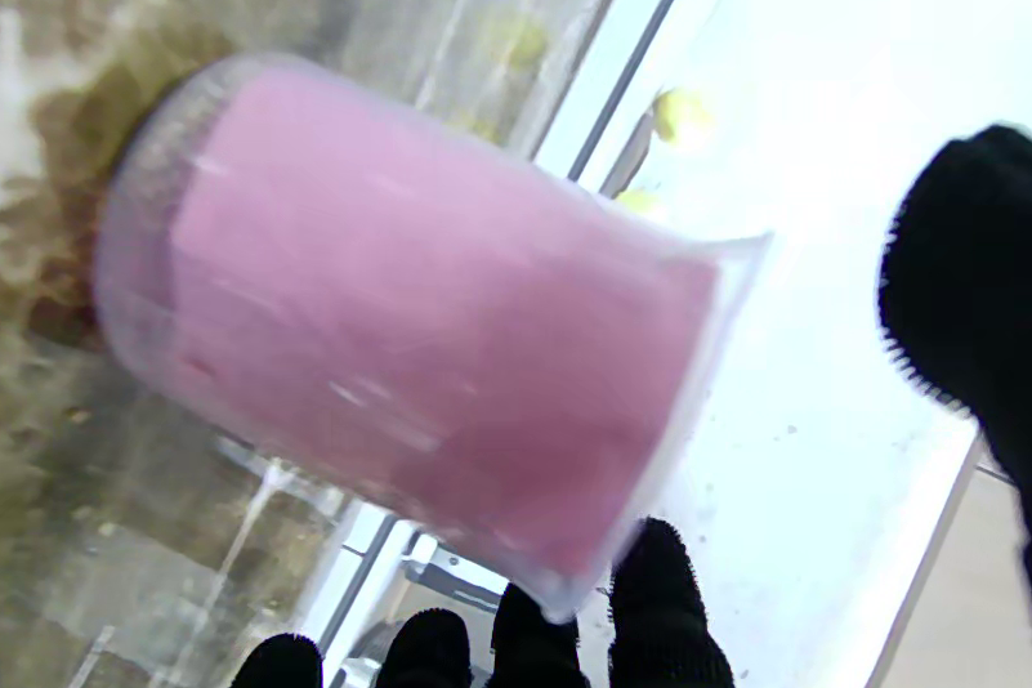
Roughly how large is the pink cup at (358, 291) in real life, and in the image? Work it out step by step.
Real size ≈ 7.9 cm
Edge pixels: (122, 171), (673, 451)
Apparent size = sqrt((673 - 122)^2 + (451 - 171)^2) = 618 px
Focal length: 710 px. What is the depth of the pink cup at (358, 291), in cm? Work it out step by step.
Distance from the camera = focal length * real size / apparent size = 710 * 7.9 / 618 = 9.1 cm
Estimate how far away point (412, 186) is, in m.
0.09
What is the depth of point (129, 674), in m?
0.18
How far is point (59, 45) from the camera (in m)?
0.08
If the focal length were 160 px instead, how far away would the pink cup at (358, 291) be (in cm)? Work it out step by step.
Distance from the camera = focal length * real size / apparent size = 160 * 7.9 / 618 = 2.0 cm
